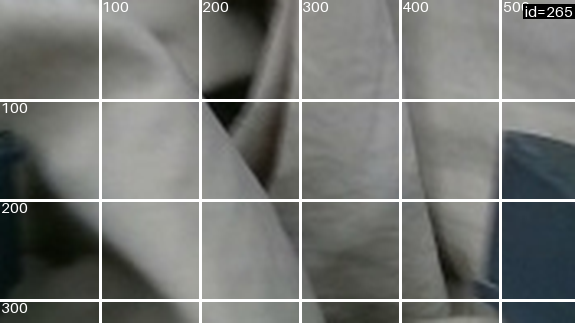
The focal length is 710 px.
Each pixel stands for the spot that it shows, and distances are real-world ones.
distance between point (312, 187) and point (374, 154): 1.3 centimeters
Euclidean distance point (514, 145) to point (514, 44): 5.8 centimeters
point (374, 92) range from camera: 13.4 centimeters
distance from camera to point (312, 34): 12.5 centimeters
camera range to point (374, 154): 13.5 centimeters
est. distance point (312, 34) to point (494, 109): 4.9 centimeters
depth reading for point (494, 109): 15.3 centimeters
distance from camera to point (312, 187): 13.2 centimeters
